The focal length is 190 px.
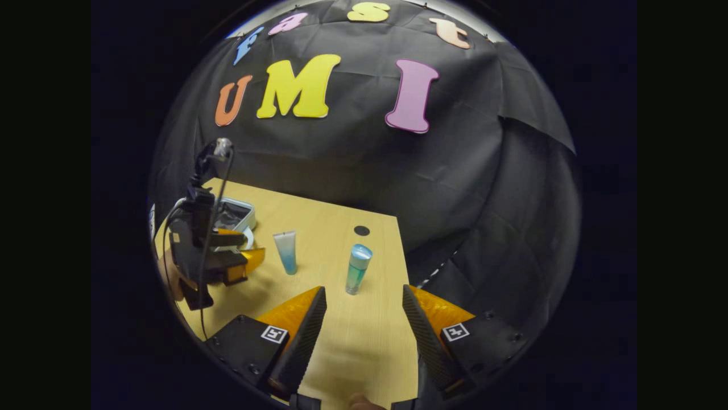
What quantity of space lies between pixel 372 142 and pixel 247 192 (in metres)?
0.605

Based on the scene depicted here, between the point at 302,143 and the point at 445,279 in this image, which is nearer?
the point at 302,143

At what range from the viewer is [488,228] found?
0.722 m

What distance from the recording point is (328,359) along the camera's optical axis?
25.6 centimetres

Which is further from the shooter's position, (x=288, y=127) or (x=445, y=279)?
(x=445, y=279)

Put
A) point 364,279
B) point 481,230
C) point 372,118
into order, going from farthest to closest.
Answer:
point 481,230, point 372,118, point 364,279

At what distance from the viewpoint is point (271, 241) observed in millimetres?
517

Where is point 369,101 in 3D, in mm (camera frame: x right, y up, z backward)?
(33, 489, -542)

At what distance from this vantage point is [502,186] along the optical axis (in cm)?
63.8

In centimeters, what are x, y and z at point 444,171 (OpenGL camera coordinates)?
(34.1, 23.5, -68.2)

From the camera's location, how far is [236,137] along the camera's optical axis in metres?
0.647

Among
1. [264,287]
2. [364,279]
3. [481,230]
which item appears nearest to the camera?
[264,287]

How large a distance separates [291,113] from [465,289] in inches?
47.79

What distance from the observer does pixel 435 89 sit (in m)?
0.493

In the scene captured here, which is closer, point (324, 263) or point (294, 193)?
point (324, 263)

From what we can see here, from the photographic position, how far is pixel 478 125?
1.853 ft

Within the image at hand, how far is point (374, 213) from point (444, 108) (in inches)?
22.76

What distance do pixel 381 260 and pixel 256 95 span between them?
925 mm

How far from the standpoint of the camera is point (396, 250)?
60.0cm

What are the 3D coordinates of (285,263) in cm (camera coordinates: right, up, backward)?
(-17.0, -10.8, -39.1)

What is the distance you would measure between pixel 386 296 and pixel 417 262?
23.54 inches

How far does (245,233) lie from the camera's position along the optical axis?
0.444 metres

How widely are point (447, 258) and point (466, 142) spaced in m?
0.686
